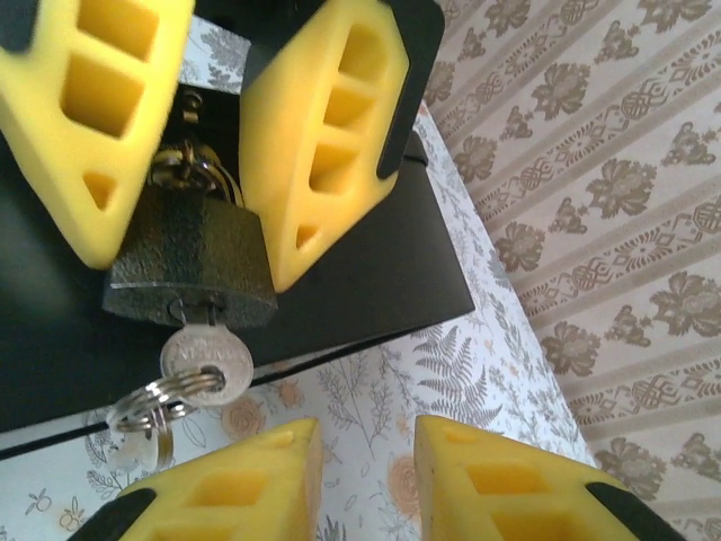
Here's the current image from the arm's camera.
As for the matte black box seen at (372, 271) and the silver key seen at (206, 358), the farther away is the matte black box.
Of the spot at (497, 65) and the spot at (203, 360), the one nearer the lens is the spot at (203, 360).
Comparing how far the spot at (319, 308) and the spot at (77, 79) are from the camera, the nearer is the spot at (77, 79).
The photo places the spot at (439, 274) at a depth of 172 mm.
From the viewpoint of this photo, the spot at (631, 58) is 470 mm away.
